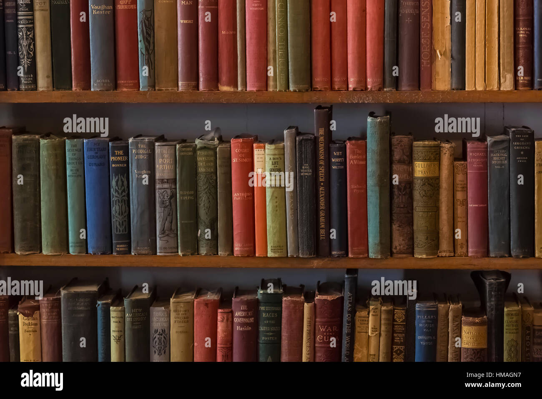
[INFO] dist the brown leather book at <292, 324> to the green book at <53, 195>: 0.45 m
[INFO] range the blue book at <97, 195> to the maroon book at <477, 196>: 0.62 m
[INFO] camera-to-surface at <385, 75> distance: 1.41 m
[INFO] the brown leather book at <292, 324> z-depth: 1.48 m
